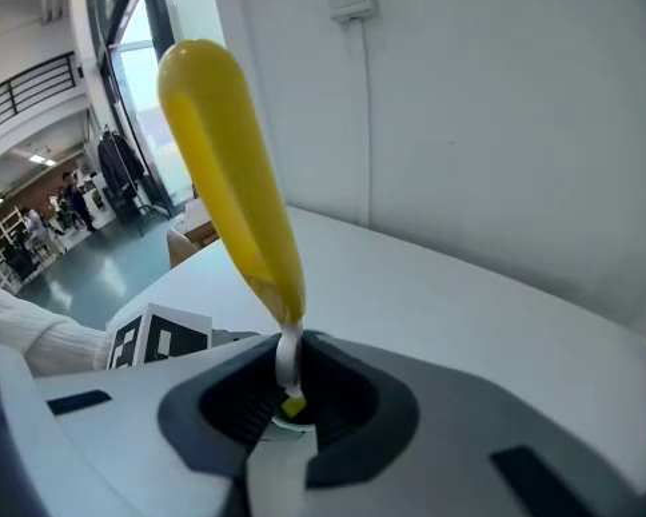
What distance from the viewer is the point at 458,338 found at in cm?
26.4

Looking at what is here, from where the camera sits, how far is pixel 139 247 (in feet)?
6.356

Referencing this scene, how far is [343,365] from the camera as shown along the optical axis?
0.263ft

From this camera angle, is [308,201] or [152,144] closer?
[308,201]

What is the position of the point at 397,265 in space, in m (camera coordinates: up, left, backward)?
(-0.014, -0.144, -0.389)

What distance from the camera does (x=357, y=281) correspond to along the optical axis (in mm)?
369

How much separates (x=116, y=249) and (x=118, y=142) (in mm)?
1461

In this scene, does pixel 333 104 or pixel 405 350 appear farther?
pixel 333 104

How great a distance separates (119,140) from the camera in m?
1.506

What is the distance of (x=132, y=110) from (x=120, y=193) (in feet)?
3.609

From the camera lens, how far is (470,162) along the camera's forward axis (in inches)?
12.08

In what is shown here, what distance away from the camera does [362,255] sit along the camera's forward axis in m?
0.419

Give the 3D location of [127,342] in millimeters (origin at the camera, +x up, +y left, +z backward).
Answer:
(-63, 132, -98)

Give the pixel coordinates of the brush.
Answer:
(232, 171)

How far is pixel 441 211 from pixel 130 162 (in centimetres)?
321.4

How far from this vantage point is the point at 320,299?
0.344 meters

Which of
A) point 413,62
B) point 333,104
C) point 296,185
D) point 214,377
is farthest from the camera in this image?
point 296,185

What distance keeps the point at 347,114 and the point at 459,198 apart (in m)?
0.289
